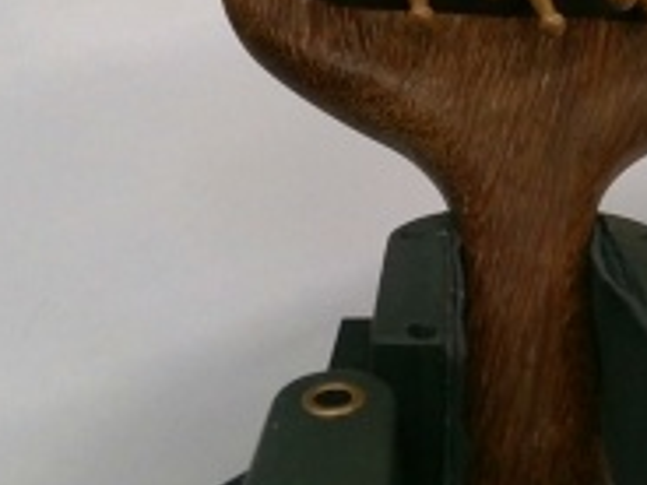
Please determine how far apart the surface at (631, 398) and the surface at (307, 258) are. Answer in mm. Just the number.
162
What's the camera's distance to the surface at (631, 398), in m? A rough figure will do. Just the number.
0.07
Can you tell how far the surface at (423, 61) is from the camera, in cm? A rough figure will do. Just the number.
8
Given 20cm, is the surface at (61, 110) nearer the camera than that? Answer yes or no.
no
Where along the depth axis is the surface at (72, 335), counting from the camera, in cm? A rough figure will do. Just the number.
22
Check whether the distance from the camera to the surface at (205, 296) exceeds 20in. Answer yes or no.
no
